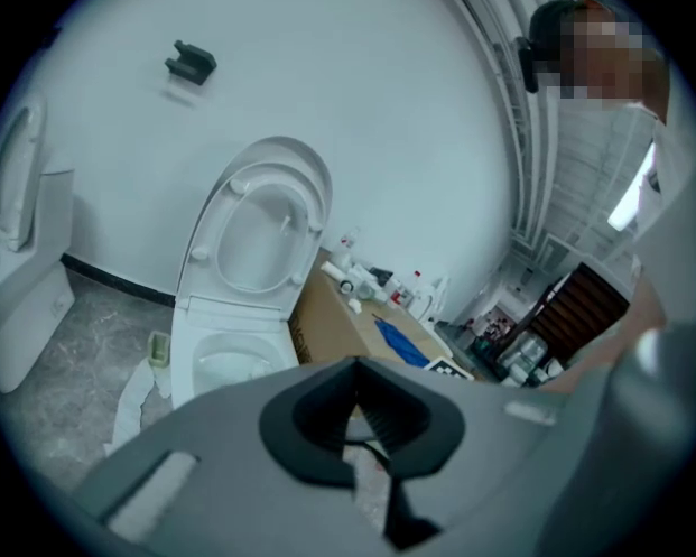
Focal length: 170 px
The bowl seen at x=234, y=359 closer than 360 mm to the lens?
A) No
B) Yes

A

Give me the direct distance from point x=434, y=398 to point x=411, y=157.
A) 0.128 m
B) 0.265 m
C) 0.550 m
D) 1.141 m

D

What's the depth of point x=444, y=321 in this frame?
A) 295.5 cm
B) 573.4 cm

A

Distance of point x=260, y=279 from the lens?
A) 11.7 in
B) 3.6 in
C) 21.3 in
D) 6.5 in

C

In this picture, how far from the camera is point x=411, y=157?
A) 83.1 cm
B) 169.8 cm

A

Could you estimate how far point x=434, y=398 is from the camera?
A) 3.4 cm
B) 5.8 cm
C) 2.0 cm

B

